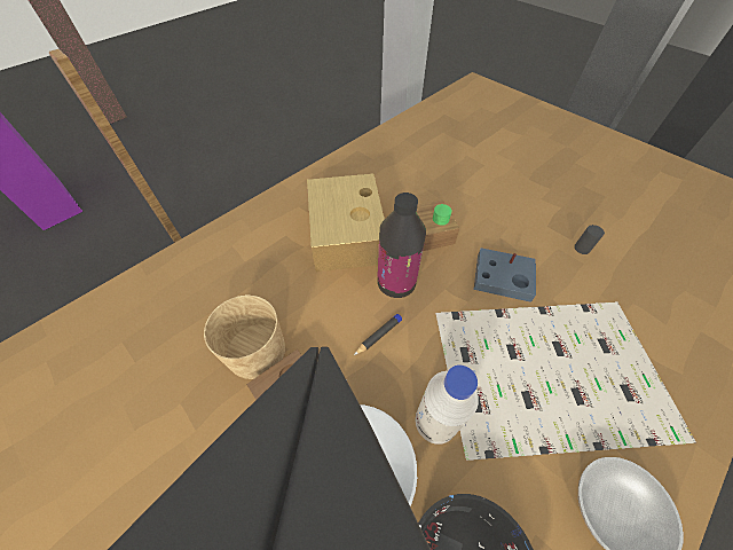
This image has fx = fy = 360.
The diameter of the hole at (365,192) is 0.9 inches.
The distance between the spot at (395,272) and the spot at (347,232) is 4.4 inches.
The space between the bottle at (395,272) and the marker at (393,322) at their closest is 1.4 inches.
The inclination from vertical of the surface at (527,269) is 89°.
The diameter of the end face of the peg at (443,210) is 1.2 inches.
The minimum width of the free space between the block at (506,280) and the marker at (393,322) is 5.3 inches.
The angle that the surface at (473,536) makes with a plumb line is 90°.
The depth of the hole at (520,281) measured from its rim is 0.6 inches.
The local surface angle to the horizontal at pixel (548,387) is 0°.
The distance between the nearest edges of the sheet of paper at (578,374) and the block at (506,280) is 0.4 inches.
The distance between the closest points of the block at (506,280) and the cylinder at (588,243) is 3.8 inches.
